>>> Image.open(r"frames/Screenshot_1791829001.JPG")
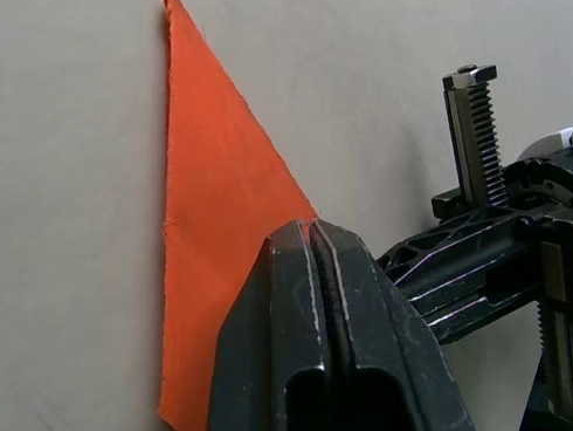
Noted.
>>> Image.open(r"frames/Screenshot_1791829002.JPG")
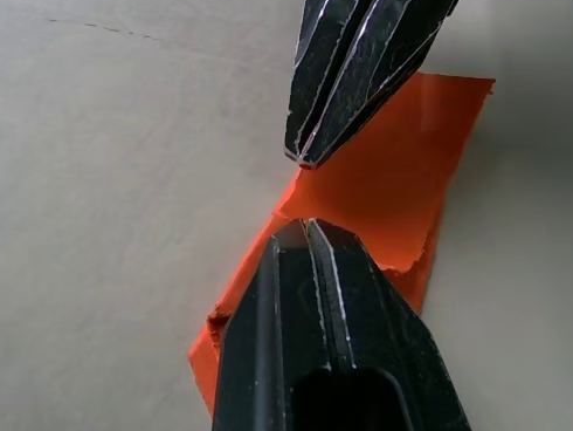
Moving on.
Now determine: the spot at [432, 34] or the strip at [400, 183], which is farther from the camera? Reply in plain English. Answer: The strip at [400, 183] is the more distant one.
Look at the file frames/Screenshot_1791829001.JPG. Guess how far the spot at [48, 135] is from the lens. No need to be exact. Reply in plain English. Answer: It's roughly 8 cm from the lens.
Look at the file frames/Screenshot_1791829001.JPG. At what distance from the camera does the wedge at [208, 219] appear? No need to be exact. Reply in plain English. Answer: Maybe 10 cm.
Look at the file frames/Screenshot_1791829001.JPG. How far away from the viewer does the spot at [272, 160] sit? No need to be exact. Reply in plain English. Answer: It's roughly 12 cm from the lens.
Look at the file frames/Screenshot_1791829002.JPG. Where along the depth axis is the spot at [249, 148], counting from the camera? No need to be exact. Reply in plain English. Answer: Close to 12 cm.
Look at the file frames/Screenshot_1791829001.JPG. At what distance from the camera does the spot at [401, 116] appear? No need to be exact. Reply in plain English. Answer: That's 17 cm.
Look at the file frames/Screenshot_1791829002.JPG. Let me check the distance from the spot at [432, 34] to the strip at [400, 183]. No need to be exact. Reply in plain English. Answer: approx 4 cm
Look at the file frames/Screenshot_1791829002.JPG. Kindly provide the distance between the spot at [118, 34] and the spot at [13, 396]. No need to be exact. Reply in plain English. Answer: My estimate is 10 cm.
